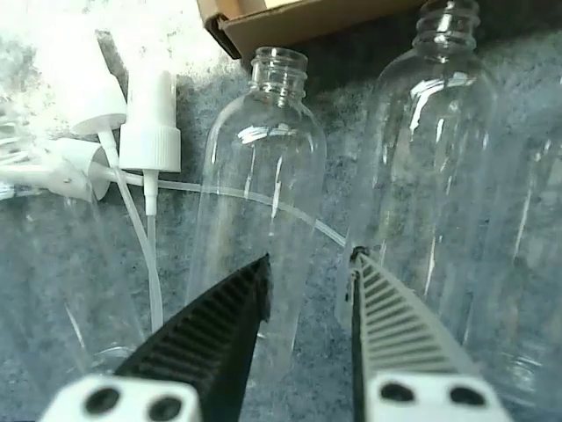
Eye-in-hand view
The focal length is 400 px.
The depth at the point at column 487, row 366 is 16 cm.
The depth at the point at column 335, row 97 is 16 cm.
The depth at the uncapped bottle @ column 259, row 176 is 16 cm.
